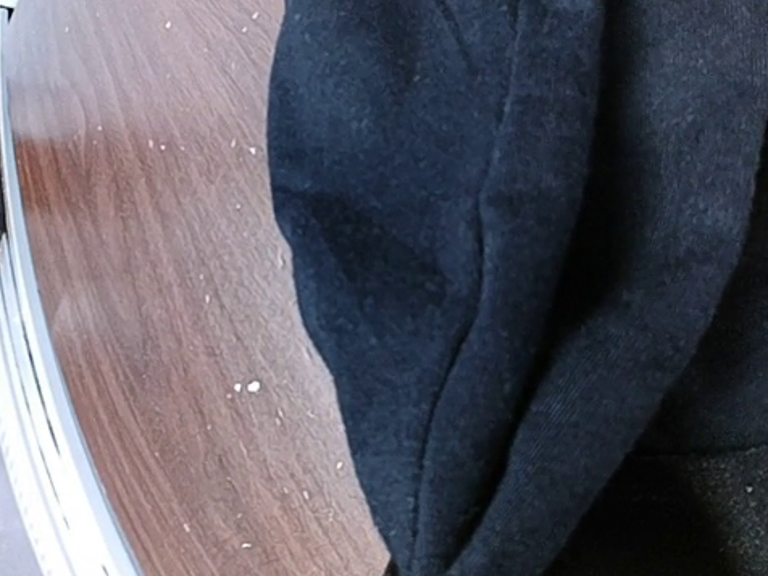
Q1. What horizontal-and-vertical displacement aligns the gripper with the black cloth seen at column 596, row 212?
A1. 0.023 m right, then 0.062 m up.

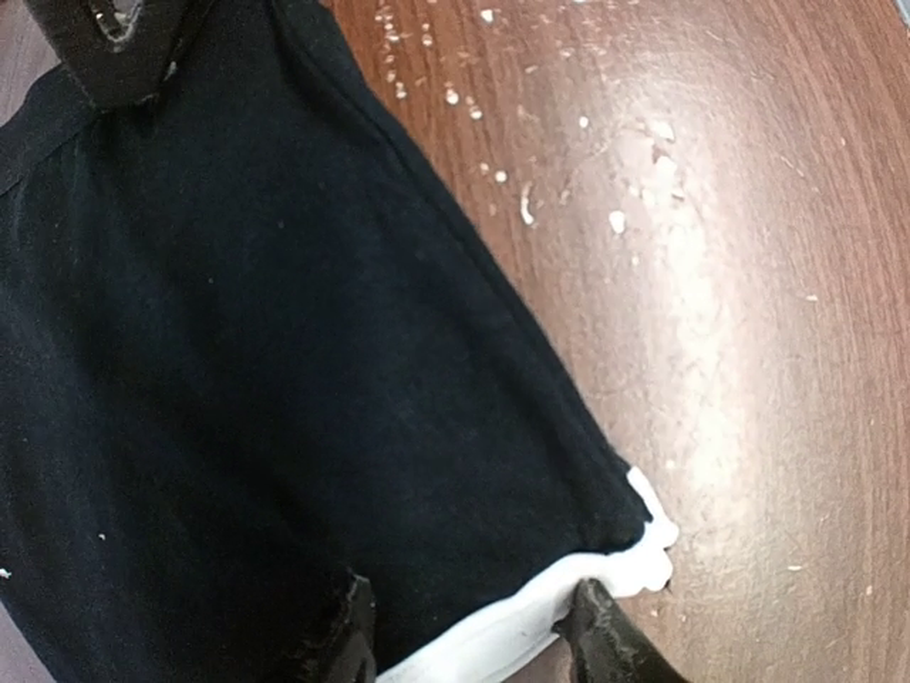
Q2. What horizontal-and-vertical displacement aligns the gripper with the black cloth seen at column 279, row 380?
A2. 0.039 m left, then 0.045 m up.

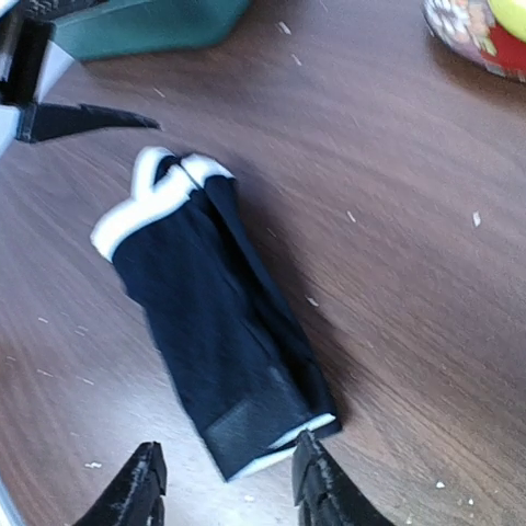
Q3. What horizontal-and-vertical displacement aligns the gripper with the red flowered plate seen at column 465, row 24?
A3. 0.197 m right, then 0.178 m up.

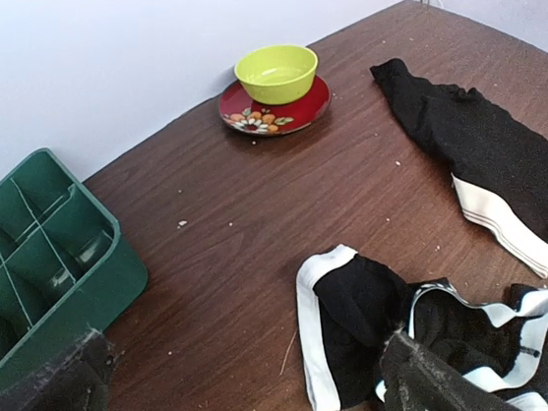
Q4. What horizontal-and-vertical displacement aligns the gripper with the bowl seen at column 275, row 74?
A4. 0.045 m right, then 0.043 m up.

